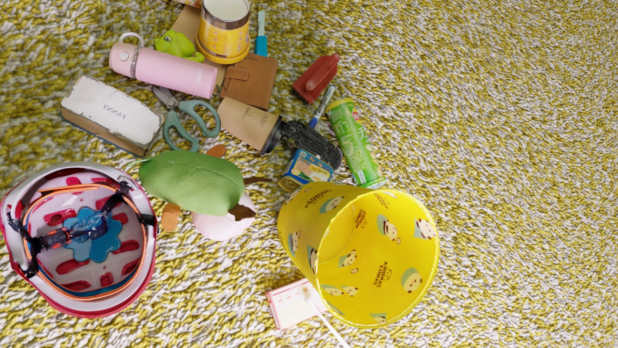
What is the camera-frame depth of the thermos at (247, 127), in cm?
92.8
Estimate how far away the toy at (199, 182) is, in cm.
80.2
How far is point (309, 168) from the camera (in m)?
0.936
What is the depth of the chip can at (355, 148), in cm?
103.4
